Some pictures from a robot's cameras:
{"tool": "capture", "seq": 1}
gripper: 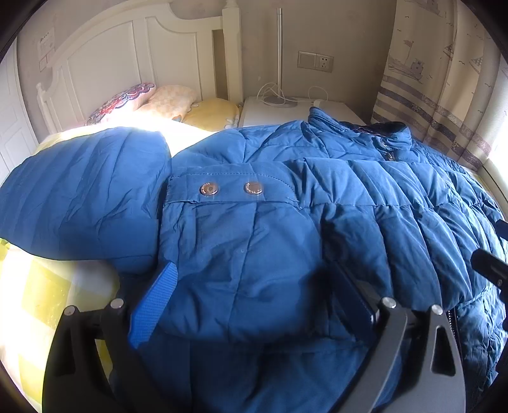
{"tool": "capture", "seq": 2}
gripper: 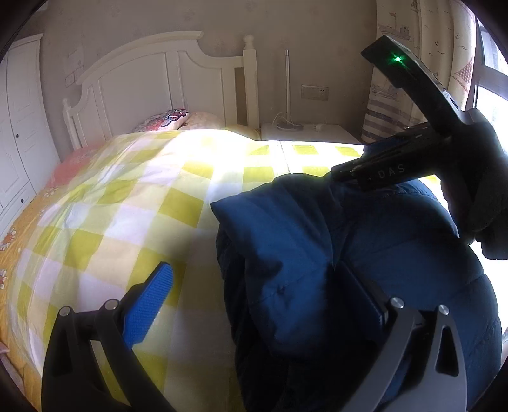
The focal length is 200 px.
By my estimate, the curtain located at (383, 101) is 71.1 centimeters from the camera.
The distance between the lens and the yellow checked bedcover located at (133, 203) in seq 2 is 21.0 centimeters.
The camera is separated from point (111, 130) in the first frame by 16.6 centimeters.
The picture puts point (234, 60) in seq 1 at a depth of 67.9 centimeters.
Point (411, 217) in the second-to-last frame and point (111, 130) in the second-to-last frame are 30.8 centimeters apart.
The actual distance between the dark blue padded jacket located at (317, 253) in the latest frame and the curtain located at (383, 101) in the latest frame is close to 101.7 centimeters.
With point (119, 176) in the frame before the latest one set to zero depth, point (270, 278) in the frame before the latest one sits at -3.1 centimeters.
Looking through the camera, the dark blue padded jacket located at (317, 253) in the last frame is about 11.3 centimeters away.
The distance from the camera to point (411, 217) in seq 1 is 12.2 centimeters.
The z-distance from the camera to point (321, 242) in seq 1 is 11.8 centimeters.
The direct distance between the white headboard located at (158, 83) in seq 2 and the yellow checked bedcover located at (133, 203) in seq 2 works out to 112.9 centimeters.
